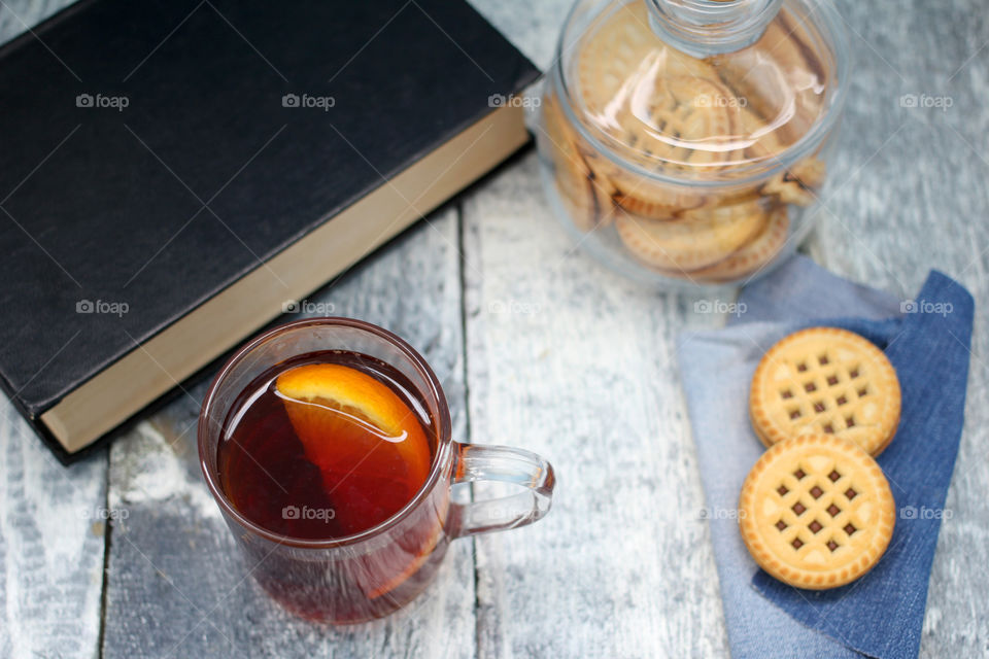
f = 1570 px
Input: The round lattice biscuit at (817, 511) — how wide is it in reality? [millimetres] No need to be exact.
Output: 57 mm.
Input: What depth would a depth sensor at the camera report for the glass mug handle? [millimetres] No need to be exact.
Output: 532 mm.
Input: How long do you think the book page edges is? [millimetres] No need to be exact.
Output: 219 mm.
Input: Jaw opening for the glass mug handle? [millimetres] No need to be exact.
Output: 36 mm.
Input: How far away from the viewer does the book page edges sit? [millimetres] No need to be exact.
Output: 609 mm.
Input: Estimate the camera's range to the round lattice biscuit at (817, 511). [millimetres] No need to be exact.
Output: 574 mm.
